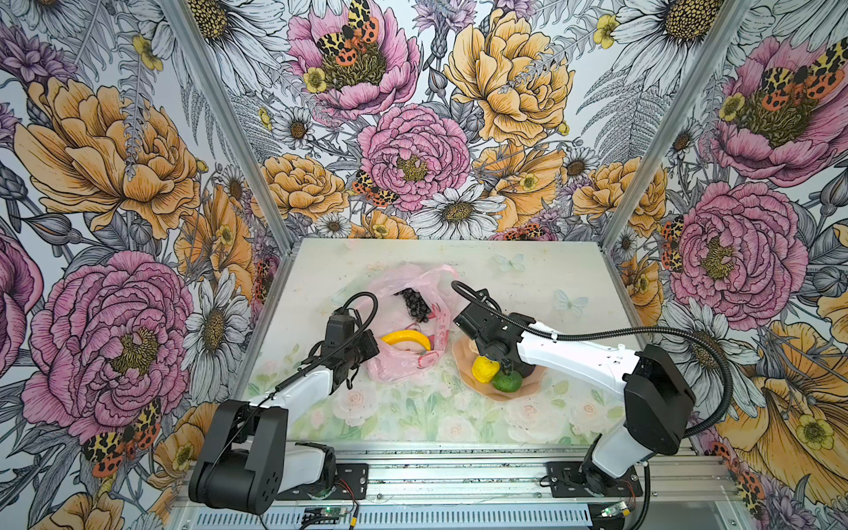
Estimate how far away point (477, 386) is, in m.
0.875
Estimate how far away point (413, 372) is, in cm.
92.2
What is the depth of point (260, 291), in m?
1.104
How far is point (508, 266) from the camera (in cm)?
119.0
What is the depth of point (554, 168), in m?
1.041
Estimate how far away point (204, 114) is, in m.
0.831
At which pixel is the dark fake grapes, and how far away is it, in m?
(419, 309), 1.020 m
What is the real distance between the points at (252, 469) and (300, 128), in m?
0.853
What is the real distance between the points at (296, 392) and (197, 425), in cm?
47.5
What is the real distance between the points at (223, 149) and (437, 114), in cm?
58.9
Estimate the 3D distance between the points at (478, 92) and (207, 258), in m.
0.813
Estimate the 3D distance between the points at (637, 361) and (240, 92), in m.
1.064
